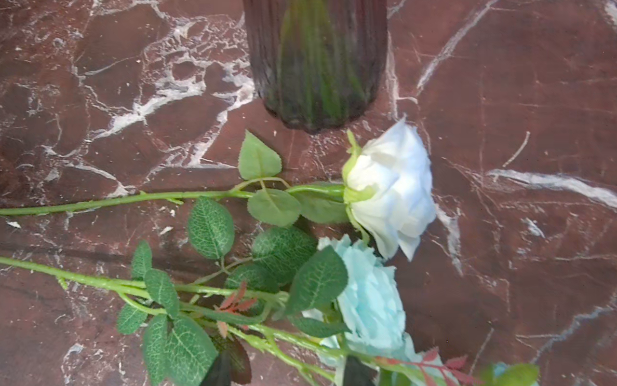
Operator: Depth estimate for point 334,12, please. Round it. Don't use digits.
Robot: Seventeen centimetres.
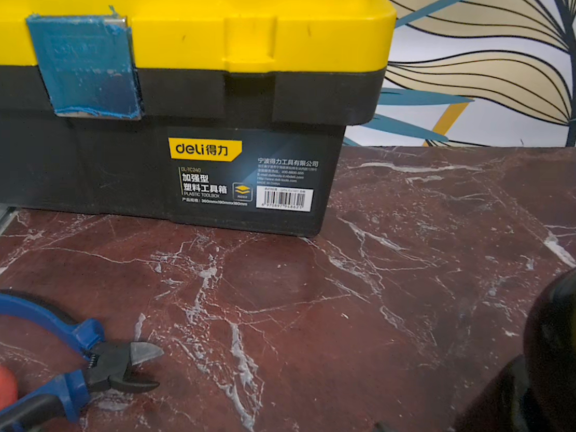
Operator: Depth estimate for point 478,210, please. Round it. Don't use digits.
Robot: Thirty-six centimetres.
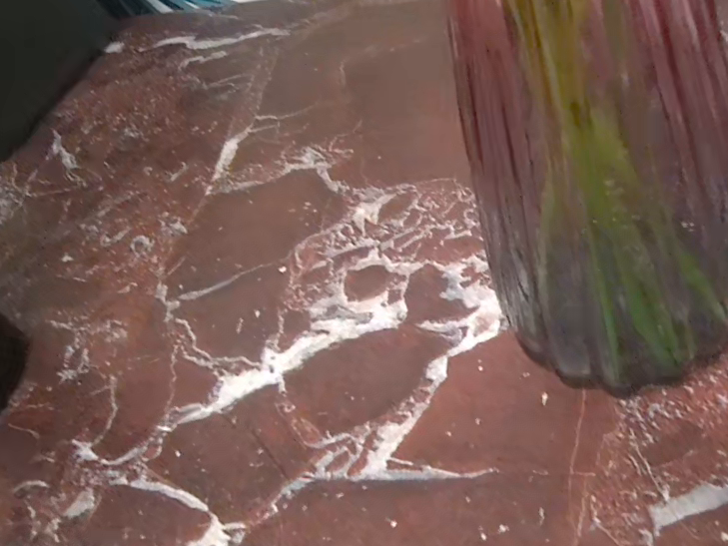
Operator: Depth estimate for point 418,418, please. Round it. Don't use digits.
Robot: Twenty-eight centimetres.
